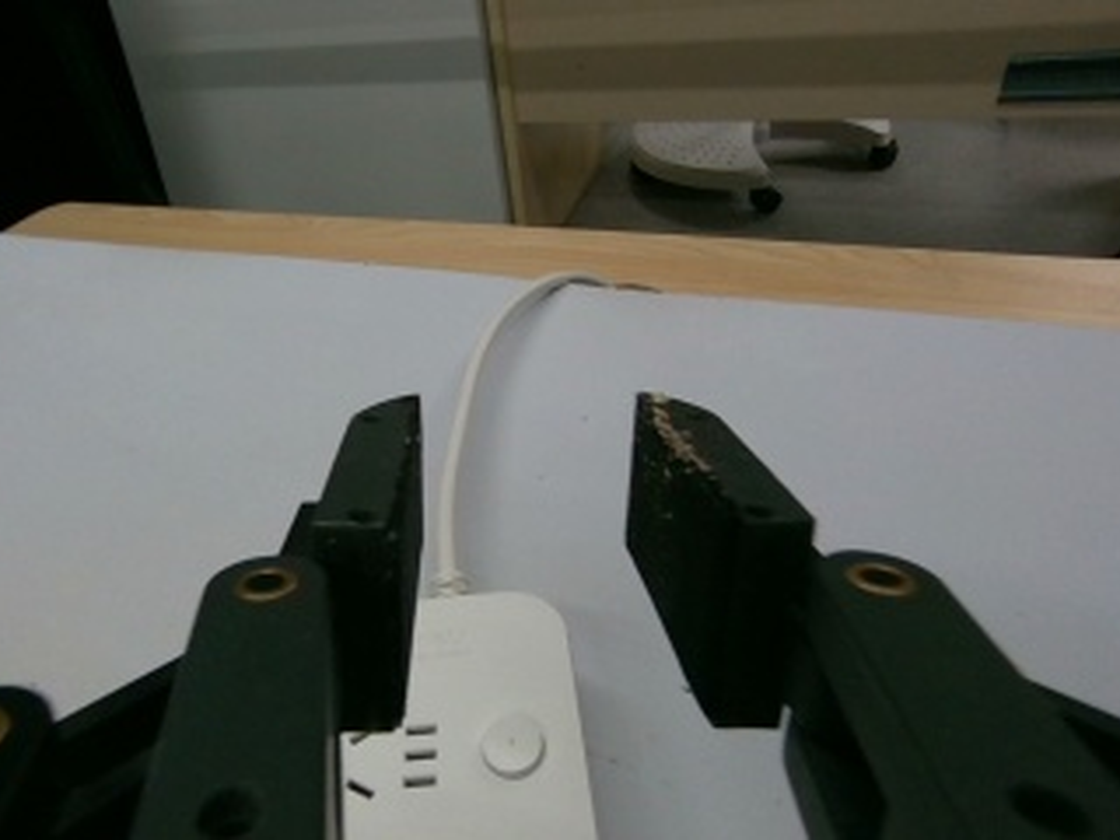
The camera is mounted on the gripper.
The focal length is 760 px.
Say the depth of the white power strip near (474, 775). [millimeters] Reply in plain English.

174mm.

How wide must the gripper open to fit around the round button near (516, 733)? [millimeters] Reply in plain English.

Probably around 14mm.

